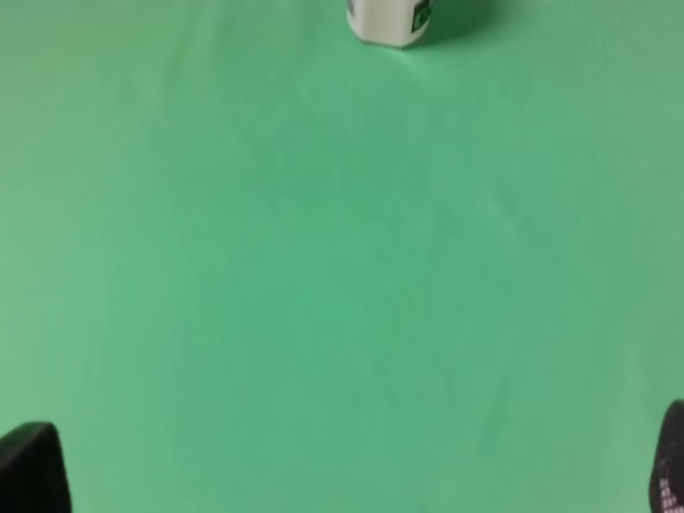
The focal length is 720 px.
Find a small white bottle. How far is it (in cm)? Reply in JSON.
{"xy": [390, 23], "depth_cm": 47.3}
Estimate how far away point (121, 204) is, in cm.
45.6
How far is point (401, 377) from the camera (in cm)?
41.4
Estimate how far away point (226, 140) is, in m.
0.474
